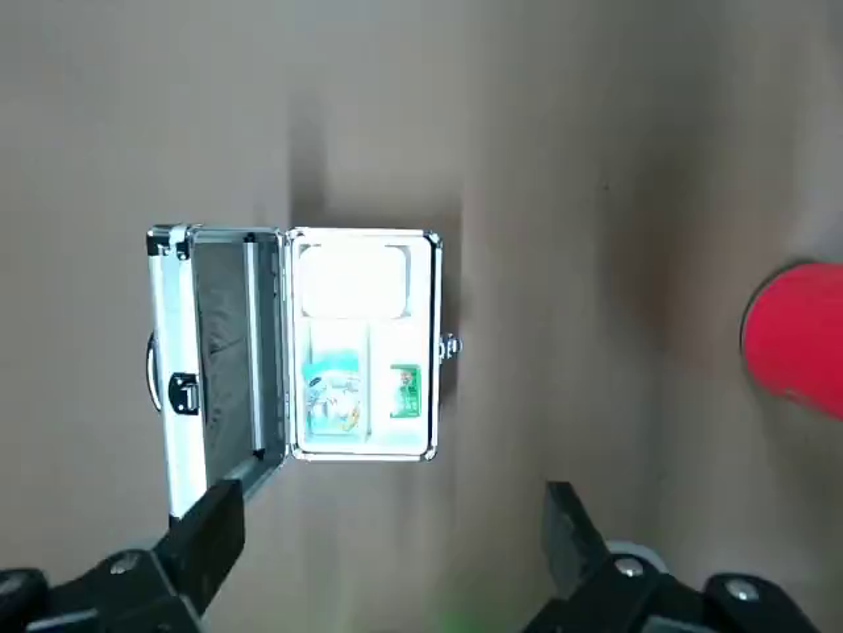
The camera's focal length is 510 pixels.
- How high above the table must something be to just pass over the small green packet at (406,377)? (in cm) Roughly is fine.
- 10 cm
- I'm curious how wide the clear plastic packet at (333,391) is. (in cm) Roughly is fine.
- 6 cm
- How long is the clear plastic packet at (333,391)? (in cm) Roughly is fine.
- 9 cm
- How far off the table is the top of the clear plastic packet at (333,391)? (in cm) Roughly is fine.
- 9 cm
